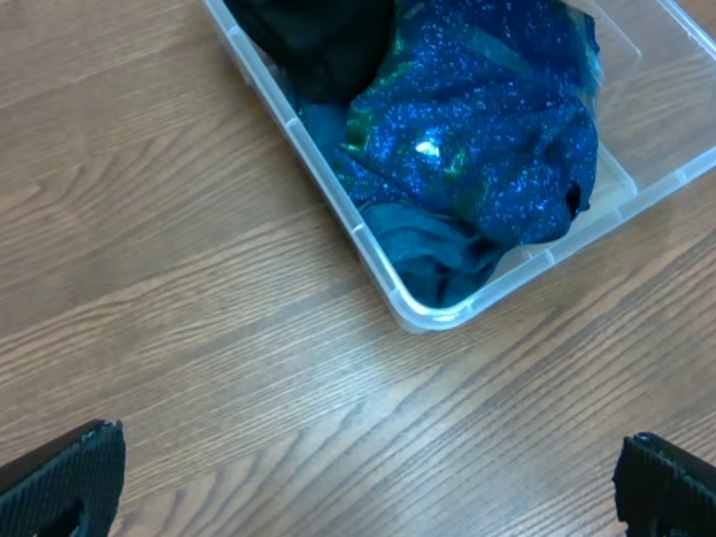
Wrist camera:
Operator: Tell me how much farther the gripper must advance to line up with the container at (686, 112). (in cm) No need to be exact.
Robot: Around 31 centimetres to go.
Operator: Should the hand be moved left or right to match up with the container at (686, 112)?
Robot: Hmm, right.
